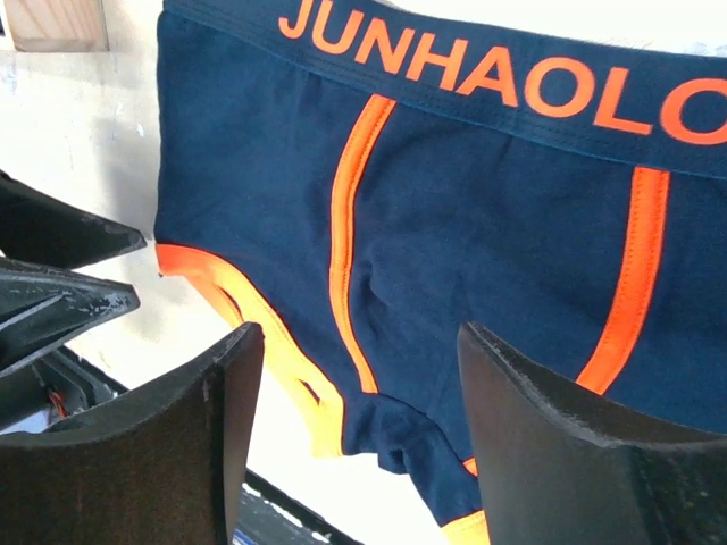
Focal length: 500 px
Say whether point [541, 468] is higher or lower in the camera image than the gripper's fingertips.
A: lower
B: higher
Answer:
A
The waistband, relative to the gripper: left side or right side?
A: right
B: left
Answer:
A
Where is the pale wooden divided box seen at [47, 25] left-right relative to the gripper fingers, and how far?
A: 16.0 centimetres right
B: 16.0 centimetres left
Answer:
B
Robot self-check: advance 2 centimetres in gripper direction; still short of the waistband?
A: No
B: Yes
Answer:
B
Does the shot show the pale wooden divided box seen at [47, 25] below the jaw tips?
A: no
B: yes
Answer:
A
